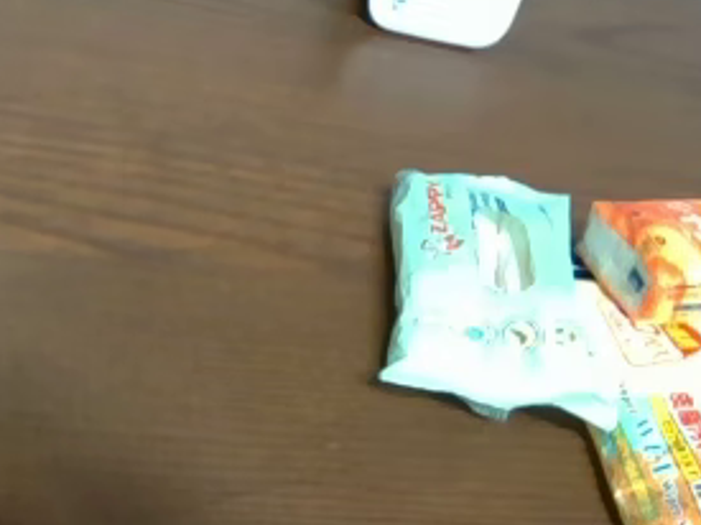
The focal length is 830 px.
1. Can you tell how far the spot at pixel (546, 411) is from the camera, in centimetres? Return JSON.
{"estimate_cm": 32.4}
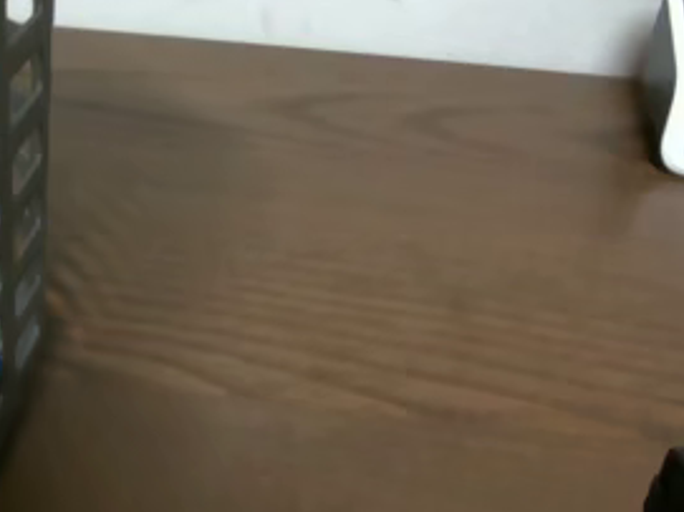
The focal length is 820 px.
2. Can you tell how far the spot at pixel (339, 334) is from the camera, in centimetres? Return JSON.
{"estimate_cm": 35.7}
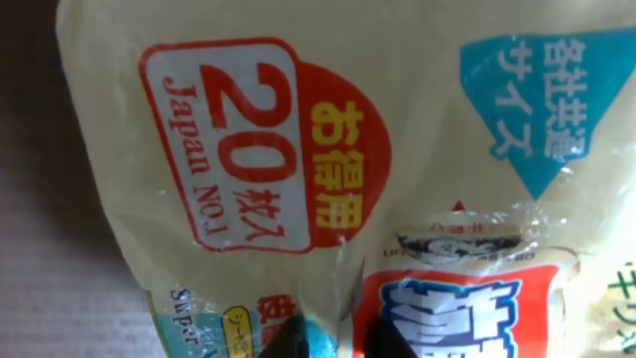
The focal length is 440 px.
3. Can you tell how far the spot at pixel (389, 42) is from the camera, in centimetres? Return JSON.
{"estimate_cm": 7.1}
